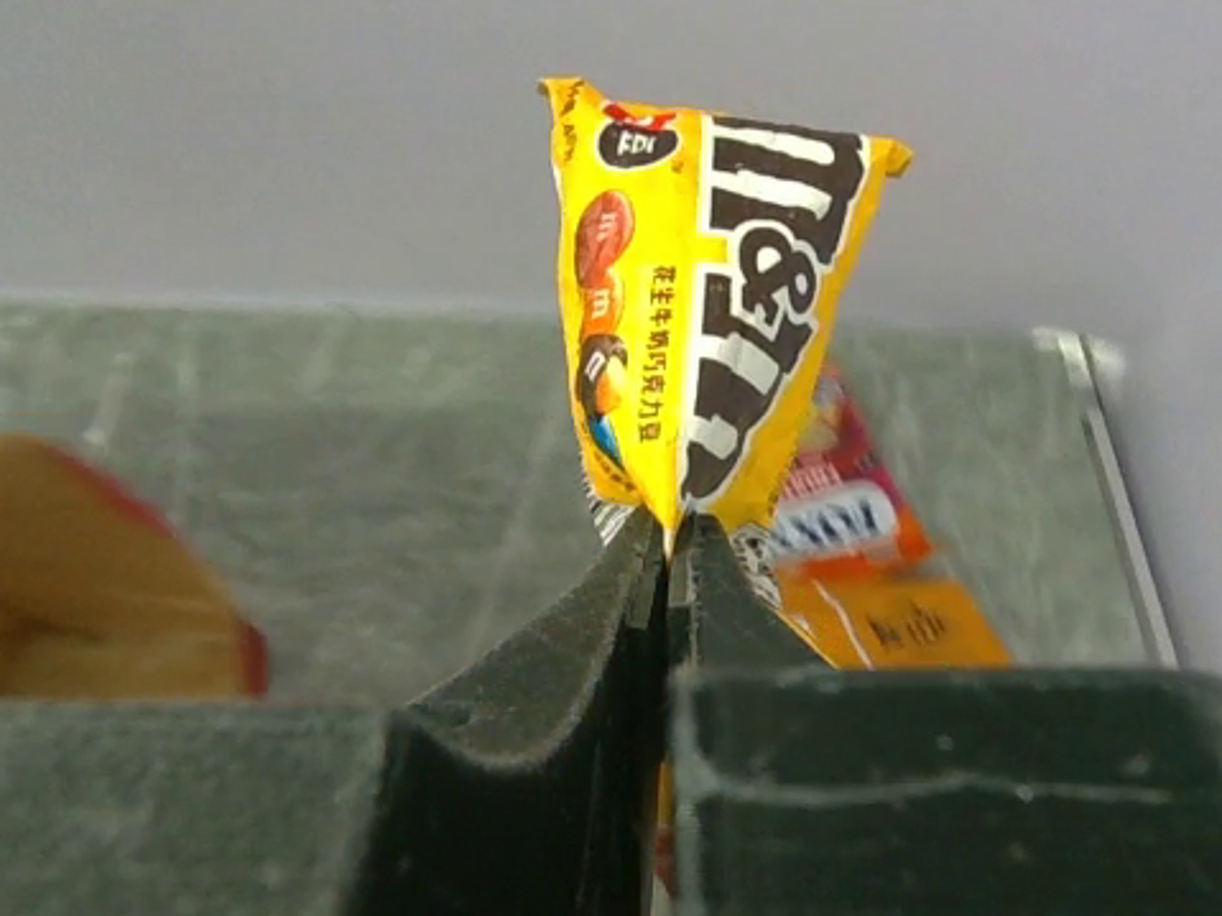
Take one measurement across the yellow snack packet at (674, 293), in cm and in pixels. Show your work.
Physical span ~ 6.4 cm
Endpoints: (603, 537), (727, 116)
Span in pixels = sqrt((727 - 603)**2 + (537 - 116)**2) = 439 px
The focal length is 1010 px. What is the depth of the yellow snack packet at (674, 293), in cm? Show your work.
Depth = focal length * physical span / span in pixels = 1010 * 6.4 / 439 = 14.7 cm
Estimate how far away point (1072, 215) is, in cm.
59.2
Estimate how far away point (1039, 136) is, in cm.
53.7
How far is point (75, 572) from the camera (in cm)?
44.1
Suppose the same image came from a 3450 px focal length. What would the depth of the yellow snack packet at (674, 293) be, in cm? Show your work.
Depth = focal length * physical span / span in pixels = 3450 * 6.4 / 439 = 50.3 cm
